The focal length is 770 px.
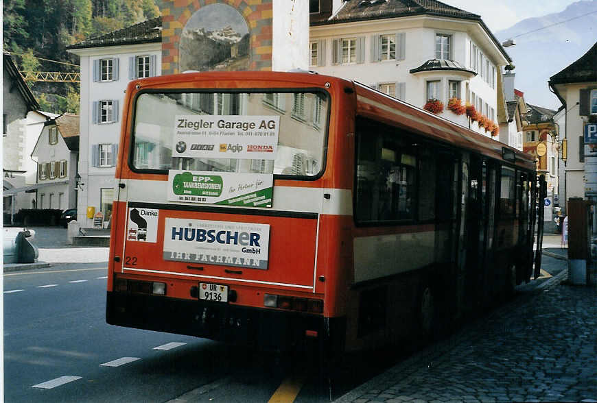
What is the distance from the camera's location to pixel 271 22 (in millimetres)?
30969

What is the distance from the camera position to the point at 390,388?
6430 mm

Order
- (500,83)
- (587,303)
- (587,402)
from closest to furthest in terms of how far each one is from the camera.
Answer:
(587,402) → (587,303) → (500,83)

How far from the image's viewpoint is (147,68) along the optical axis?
52.2 metres

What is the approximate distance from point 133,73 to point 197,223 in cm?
4735

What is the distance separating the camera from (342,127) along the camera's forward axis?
662cm

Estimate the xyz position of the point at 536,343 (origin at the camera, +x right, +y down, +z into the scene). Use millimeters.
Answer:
(2707, 1613, 8750)

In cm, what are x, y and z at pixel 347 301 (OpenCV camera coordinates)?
(42, 86, 661)

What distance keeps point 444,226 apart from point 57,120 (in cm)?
6089

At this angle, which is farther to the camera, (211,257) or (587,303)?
(587,303)

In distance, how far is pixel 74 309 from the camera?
11.8 metres

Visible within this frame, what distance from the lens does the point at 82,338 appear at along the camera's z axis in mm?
9109

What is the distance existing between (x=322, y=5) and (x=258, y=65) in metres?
20.9

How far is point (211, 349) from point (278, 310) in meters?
2.38

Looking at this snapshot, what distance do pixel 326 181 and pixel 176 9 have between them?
2772 centimetres

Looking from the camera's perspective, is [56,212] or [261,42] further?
[56,212]

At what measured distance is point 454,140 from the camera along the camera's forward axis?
9.94m

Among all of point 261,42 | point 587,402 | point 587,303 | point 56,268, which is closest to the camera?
point 587,402

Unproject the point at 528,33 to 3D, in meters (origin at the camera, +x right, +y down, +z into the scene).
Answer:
(10.49, -7.70, 35.12)

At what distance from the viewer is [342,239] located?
6.52m

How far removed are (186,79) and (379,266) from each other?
2565 mm

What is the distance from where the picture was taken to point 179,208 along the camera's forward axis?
23.3 ft

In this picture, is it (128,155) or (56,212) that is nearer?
(128,155)
